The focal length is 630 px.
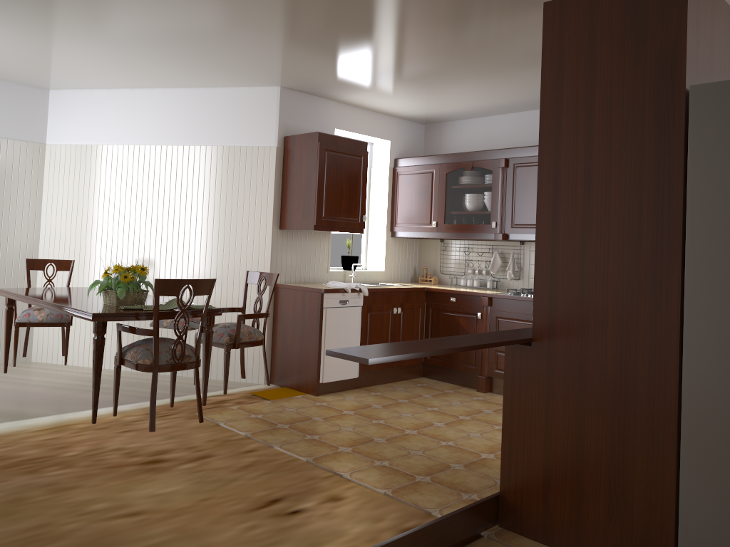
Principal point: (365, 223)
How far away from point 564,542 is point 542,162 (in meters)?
1.48

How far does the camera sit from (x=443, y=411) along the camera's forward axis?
4.48m

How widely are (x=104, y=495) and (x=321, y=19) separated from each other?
2686 millimetres

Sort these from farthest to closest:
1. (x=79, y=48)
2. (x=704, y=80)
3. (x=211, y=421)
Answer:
(x=79, y=48) > (x=211, y=421) > (x=704, y=80)

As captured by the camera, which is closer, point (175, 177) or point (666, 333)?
point (666, 333)

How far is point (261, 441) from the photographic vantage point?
3619 mm

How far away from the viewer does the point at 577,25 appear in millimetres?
2509

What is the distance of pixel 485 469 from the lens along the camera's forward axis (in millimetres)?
3317

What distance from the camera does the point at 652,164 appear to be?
2.27m

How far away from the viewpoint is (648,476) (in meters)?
2.21

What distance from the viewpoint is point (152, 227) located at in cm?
541

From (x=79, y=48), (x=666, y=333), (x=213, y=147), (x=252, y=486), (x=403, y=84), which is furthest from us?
(x=213, y=147)

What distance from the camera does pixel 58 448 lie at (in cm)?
336

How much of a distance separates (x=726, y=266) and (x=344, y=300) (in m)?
3.20

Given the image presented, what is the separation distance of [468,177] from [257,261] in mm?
1968

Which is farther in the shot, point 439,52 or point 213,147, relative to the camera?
point 213,147

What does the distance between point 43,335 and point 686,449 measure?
5.24 metres

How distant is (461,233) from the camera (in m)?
5.59

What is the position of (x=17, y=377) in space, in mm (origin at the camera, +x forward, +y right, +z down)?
(4980, -2746, 1218)

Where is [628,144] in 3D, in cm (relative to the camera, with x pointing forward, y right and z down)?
(233, 98, -29)

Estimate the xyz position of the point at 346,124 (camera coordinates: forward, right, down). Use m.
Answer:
(5.76, -0.17, -0.90)

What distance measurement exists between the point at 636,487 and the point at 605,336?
0.53m

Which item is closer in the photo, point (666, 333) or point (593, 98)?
point (666, 333)
